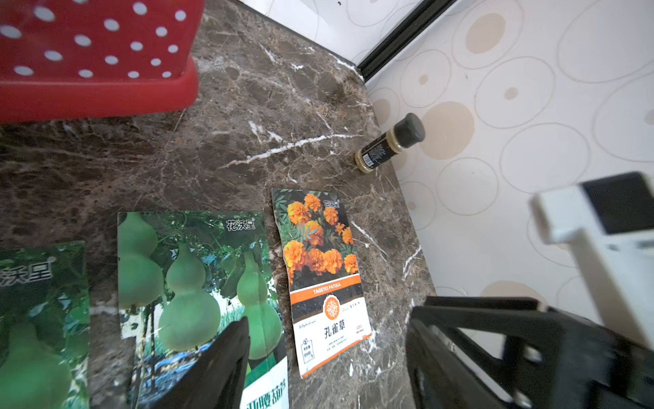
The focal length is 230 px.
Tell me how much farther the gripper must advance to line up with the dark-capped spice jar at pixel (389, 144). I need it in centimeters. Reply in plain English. In the pointing direction, the distance still to close between the jaws and the dark-capped spice jar at pixel (389, 144) is 27.1 cm.
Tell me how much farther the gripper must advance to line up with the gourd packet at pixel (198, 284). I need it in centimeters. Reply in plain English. In the pointing direction, the distance still to close between the jaws and the gourd packet at pixel (198, 284) is 7.0 cm.
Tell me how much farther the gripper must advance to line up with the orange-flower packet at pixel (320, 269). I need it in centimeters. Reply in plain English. In the pointing direction, the distance still to close between the jaws and the orange-flower packet at pixel (320, 269) is 14.2 cm.
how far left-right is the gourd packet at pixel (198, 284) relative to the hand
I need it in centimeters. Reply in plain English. The left/right gap between the gripper fingers and the gourd packet at pixel (198, 284) measures 9.7 cm left.
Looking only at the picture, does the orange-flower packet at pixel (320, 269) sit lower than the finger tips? No.
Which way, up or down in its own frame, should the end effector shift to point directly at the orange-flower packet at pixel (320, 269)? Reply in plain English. To aim directly at the orange-flower packet at pixel (320, 269), the end effector must shift, in its own frame, down.
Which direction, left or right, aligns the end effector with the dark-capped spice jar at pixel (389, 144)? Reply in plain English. The dark-capped spice jar at pixel (389, 144) lies to the gripper's right.
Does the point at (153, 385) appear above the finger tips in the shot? No.
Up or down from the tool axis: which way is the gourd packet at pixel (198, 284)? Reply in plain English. To aim directly at the gourd packet at pixel (198, 284), the end effector must shift, in its own frame, down.
